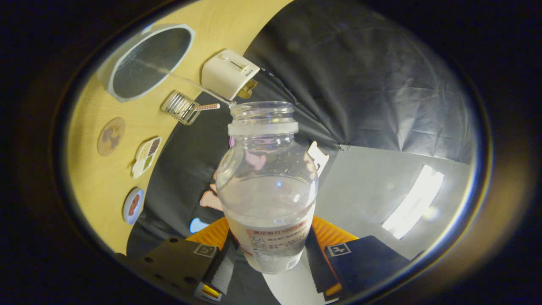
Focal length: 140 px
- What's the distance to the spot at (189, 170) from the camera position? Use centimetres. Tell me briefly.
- Around 68.7 cm.
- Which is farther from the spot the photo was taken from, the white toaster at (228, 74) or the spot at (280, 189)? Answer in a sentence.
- It would be the white toaster at (228, 74).
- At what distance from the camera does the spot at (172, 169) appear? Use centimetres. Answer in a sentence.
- It's roughly 62.9 cm from the lens.
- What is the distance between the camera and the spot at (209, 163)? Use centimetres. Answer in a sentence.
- The spot at (209, 163) sits about 74.9 cm away.
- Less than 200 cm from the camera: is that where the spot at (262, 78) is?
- yes
